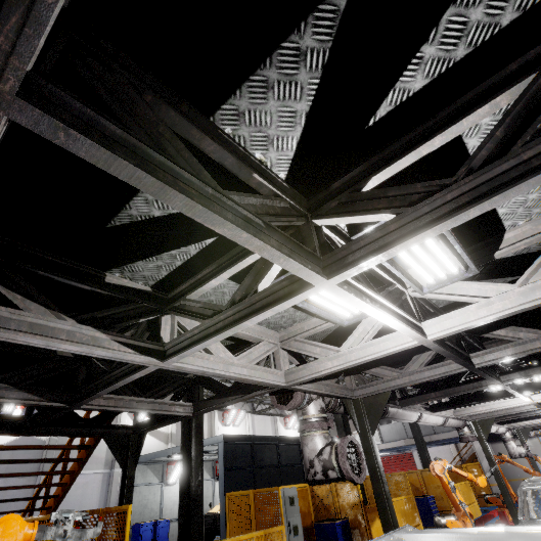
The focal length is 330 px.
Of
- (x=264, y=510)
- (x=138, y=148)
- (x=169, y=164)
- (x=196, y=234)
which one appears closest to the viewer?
(x=138, y=148)

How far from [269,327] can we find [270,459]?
15.3m

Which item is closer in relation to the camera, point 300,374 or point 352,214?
point 352,214

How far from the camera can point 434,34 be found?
5.90 ft

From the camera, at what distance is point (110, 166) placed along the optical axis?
1.30 metres

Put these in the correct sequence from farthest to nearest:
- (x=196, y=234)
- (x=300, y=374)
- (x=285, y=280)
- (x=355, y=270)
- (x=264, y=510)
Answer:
(x=264, y=510) > (x=300, y=374) > (x=196, y=234) > (x=285, y=280) > (x=355, y=270)

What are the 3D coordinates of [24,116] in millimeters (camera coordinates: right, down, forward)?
(-861, -540, 1089)

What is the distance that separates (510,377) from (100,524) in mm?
6890

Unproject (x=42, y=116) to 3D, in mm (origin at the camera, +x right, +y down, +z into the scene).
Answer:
(-801, -543, 1097)

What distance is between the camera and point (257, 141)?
2.22m

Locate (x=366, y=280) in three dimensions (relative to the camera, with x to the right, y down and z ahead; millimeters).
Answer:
(881, 88, 3063)

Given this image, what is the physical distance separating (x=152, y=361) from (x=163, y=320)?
464 millimetres

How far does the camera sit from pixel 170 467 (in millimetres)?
20896

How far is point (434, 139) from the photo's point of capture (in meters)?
2.15

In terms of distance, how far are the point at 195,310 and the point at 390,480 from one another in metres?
14.7

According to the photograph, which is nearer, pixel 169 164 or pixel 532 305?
pixel 169 164

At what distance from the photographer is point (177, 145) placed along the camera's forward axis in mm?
1680

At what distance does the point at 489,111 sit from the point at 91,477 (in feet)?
80.7

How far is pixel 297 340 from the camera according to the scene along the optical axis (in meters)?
4.83

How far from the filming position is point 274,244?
203 cm

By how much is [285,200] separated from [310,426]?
4.00 metres

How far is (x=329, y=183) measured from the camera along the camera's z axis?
8.61 feet
